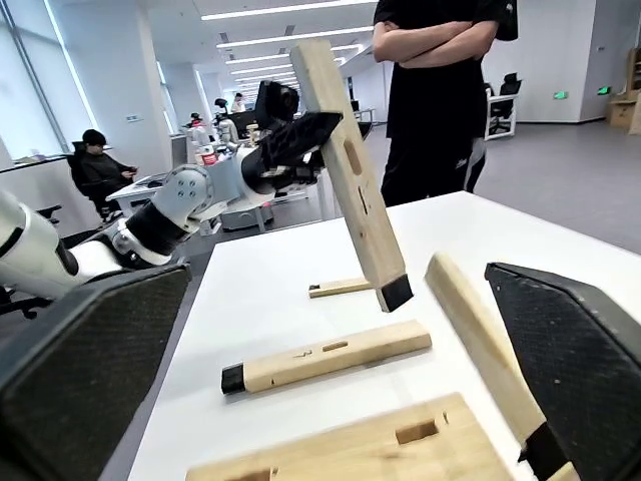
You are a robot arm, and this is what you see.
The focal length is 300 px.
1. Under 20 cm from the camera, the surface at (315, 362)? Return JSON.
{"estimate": false}
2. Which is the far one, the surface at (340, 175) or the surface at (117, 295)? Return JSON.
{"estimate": "surface at (340, 175)"}
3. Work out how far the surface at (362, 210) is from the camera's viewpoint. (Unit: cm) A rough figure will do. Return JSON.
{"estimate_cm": 27}
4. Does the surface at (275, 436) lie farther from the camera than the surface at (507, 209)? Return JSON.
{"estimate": false}
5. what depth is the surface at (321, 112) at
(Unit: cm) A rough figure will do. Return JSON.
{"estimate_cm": 25}
